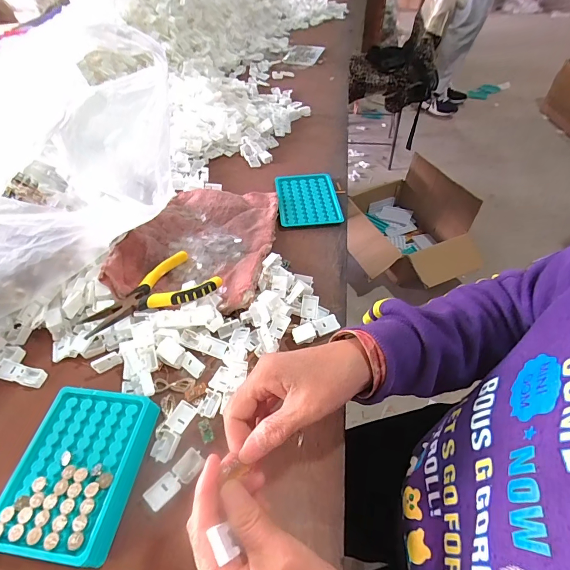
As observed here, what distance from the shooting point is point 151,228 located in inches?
19.86

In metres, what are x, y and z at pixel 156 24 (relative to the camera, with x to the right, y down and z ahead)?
(-0.312, -0.632, 0.863)

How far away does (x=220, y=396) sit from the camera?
0.37 meters

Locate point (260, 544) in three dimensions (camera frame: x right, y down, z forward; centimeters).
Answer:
(-1.5, 15.6, 21.4)

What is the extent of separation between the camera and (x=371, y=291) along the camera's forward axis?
138.6cm

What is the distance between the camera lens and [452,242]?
1.30m

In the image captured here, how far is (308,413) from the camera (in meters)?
0.24

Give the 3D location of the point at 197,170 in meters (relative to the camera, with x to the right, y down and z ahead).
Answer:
(-0.157, -0.205, 0.637)

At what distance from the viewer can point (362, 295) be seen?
138.3cm

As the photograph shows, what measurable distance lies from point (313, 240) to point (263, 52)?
77.2 cm

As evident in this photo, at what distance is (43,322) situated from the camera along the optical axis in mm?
418

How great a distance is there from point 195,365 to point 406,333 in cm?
22.4

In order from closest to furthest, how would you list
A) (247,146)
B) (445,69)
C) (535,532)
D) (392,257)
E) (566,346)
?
(535,532)
(566,346)
(247,146)
(392,257)
(445,69)

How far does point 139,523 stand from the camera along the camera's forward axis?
0.31 meters

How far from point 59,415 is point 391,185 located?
4.935ft

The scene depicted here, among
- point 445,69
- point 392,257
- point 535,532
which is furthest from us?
point 445,69

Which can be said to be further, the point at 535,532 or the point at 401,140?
the point at 401,140

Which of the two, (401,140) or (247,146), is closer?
(247,146)

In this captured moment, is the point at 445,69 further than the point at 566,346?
Yes

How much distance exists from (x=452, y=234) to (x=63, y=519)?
4.801 feet

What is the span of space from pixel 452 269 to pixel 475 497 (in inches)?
46.09

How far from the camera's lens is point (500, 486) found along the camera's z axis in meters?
0.22

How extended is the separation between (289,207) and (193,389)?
325 mm
